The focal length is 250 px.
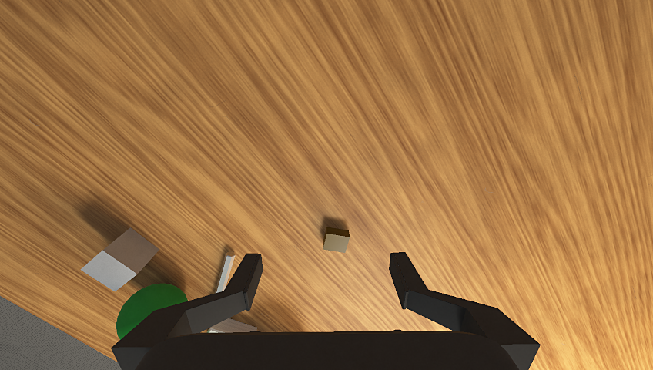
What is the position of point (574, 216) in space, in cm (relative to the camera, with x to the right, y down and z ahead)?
(23.1, 2.9, 23.5)

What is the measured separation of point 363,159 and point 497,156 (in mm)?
112

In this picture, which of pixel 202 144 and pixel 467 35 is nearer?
pixel 467 35

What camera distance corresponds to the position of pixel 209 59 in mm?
175

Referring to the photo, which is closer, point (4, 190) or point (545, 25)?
point (545, 25)

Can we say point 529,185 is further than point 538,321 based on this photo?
No

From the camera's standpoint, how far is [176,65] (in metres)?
0.176

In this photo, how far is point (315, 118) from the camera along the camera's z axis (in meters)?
0.193

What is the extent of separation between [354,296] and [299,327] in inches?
3.06

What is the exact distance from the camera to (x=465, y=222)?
0.772 feet

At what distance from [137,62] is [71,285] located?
0.244 meters

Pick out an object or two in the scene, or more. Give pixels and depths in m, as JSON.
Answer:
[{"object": "ball", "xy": [146, 305], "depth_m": 0.218}, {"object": "cube", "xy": [121, 260], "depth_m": 0.208}, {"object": "hex key", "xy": [225, 271], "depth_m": 0.244}, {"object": "block", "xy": [336, 240], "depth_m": 0.228}]

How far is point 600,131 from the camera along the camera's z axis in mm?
202

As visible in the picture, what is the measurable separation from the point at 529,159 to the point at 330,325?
10.23 inches

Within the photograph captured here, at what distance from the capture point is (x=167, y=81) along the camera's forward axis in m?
0.181

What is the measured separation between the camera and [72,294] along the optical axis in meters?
0.264

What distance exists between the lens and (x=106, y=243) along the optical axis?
23.8cm

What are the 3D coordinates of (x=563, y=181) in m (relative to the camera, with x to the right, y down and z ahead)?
(0.207, -0.003, 0.220)
